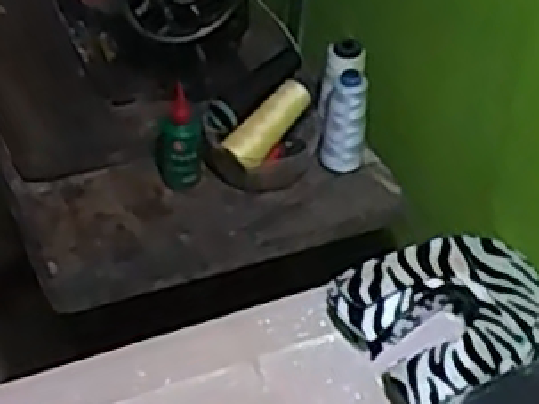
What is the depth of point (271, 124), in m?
1.024
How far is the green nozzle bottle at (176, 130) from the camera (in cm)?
102.3
